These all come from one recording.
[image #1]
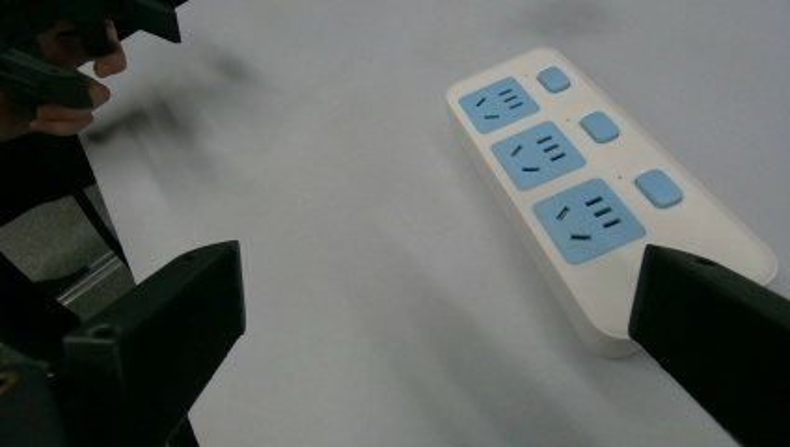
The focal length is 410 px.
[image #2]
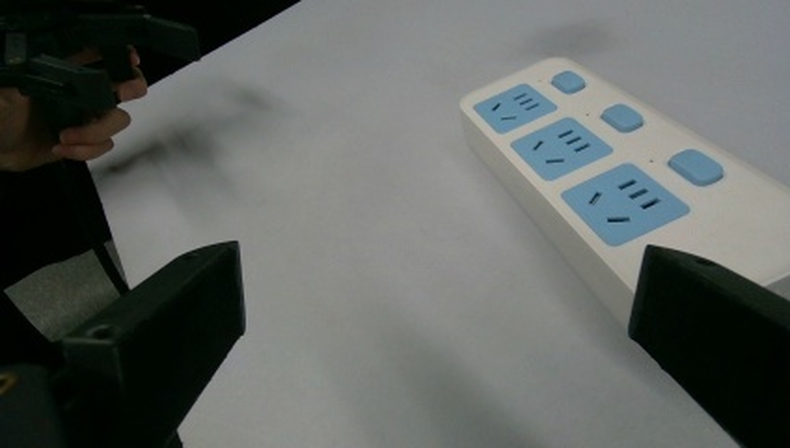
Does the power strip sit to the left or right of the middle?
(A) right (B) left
A
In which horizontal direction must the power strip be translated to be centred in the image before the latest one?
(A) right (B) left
B
